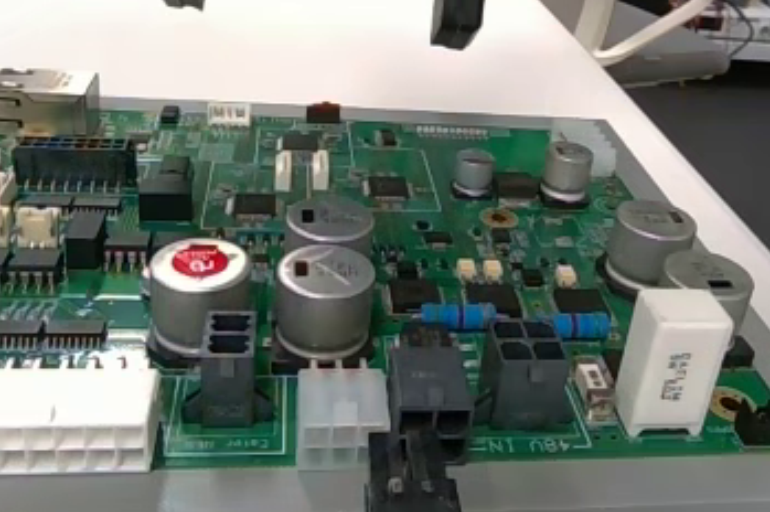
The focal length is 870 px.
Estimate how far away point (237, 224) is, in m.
0.20
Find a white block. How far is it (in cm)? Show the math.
Pixel: (671, 365)
Endpoints: (658, 426), (690, 291)
Span in pixels = √((690 − 658)² + (426 − 291)²) = 139 px
True span ≈ 2.5 cm
Depth = focal length × true span ÷ span in pixels = 870 × 2.5 ÷ 139 = 15.6 cm
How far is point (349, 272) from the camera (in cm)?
16.0
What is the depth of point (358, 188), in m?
0.23
